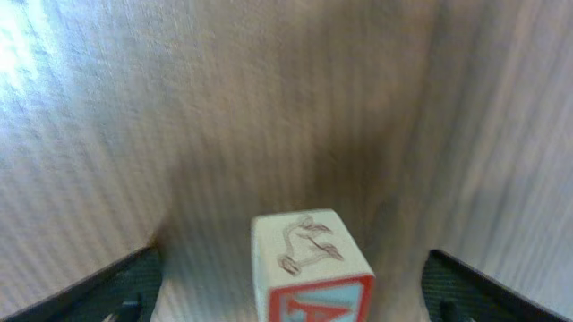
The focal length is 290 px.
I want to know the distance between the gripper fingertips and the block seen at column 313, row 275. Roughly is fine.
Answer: 0.02 m
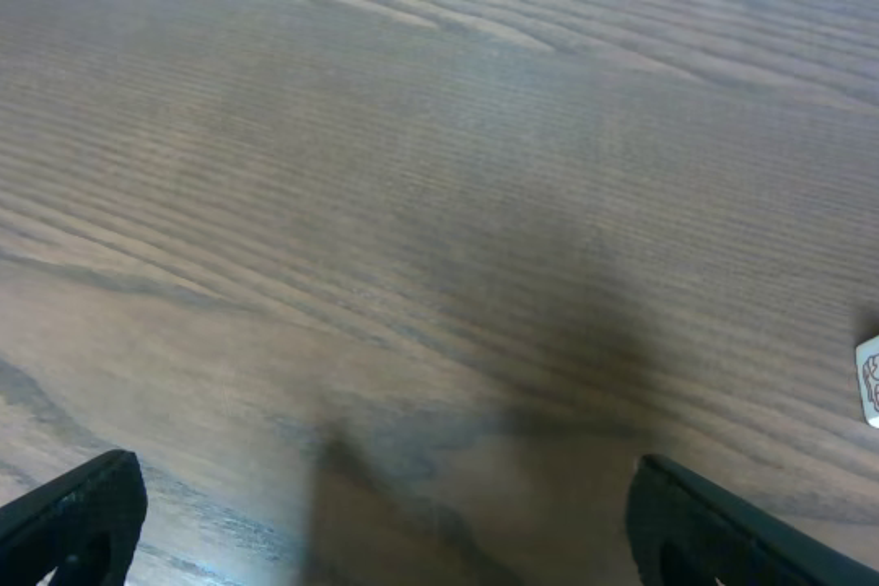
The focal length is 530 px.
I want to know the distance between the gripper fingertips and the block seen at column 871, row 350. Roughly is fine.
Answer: 0.19 m
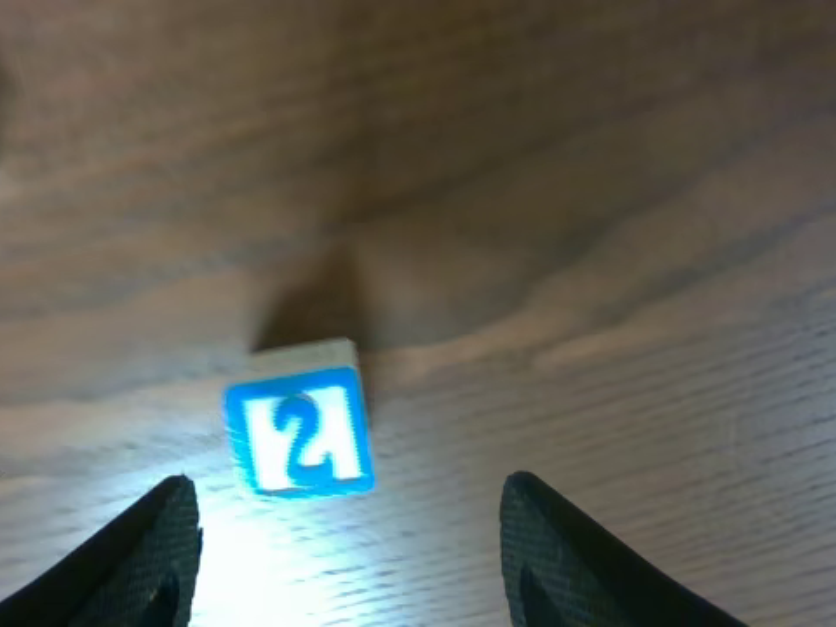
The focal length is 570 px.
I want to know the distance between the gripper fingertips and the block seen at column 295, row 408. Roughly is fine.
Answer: 0.03 m
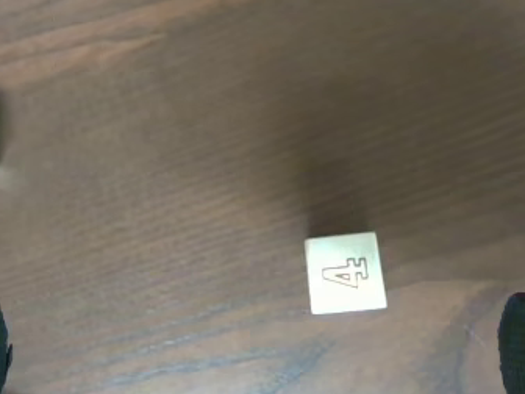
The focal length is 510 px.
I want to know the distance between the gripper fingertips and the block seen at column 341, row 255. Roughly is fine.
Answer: 0.12 m
